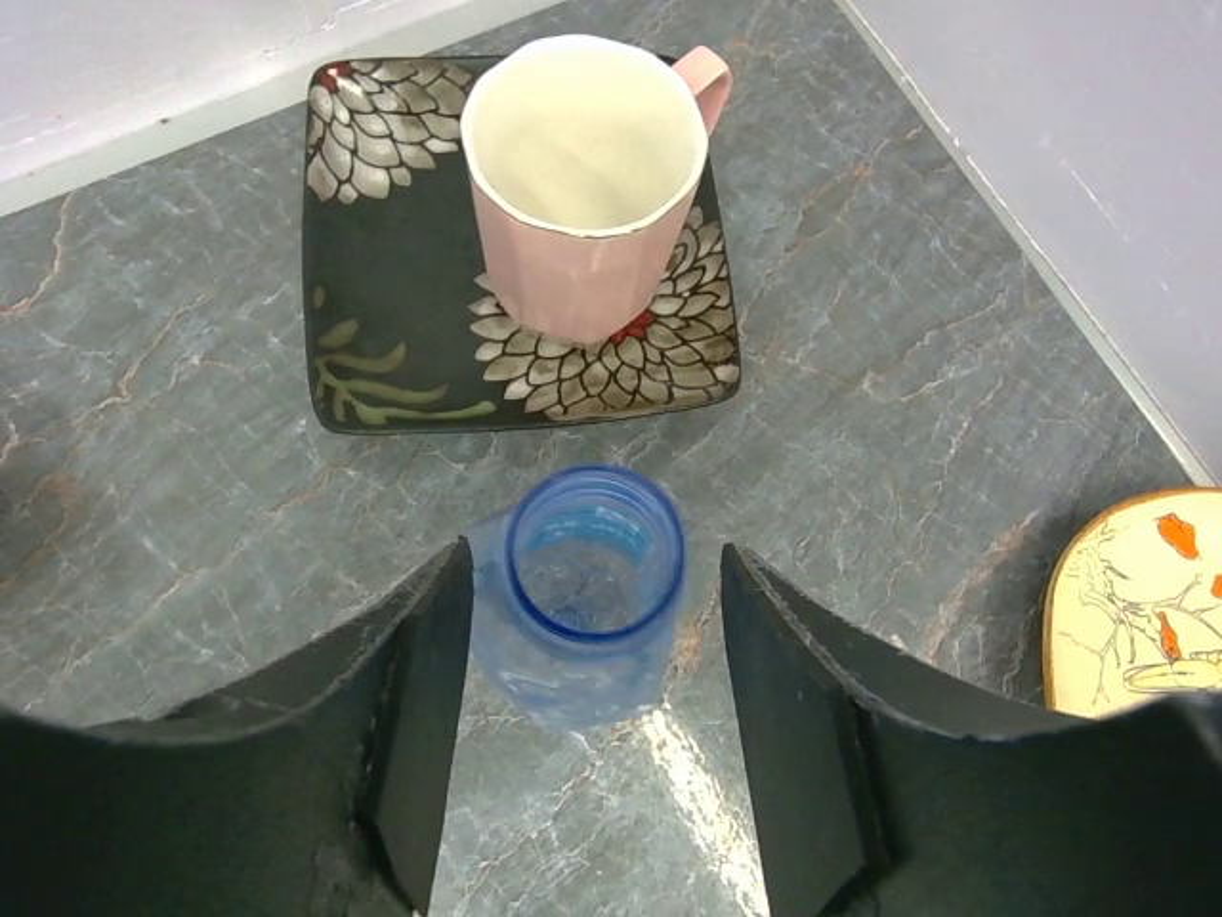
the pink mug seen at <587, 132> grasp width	7.8 centimetres
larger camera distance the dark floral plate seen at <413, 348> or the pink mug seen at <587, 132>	the dark floral plate
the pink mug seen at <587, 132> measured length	11.2 centimetres
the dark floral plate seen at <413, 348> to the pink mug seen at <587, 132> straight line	12.5 centimetres
